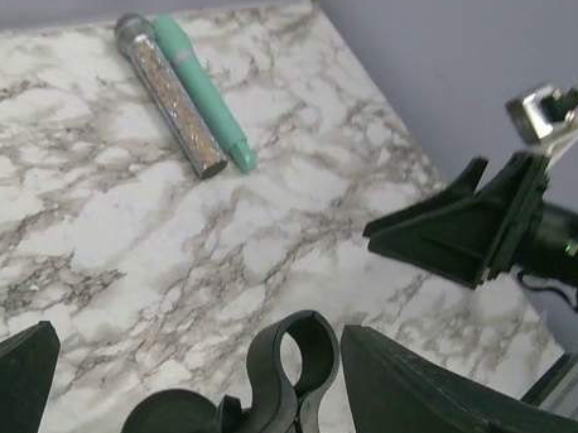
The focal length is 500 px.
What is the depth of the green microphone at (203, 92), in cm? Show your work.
Actual size ~ 23.6 cm
Opposite edges: (159, 17), (249, 171)
Size in the image = sqrt((249 - 159)**2 + (171 - 17)**2) = 178 px
Depth = focal length * actual size / size in the image = 500 * 23.6 / 178 = 66.3 cm
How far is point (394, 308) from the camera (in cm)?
64.6
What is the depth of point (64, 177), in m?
0.540
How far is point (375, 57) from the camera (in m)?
0.850
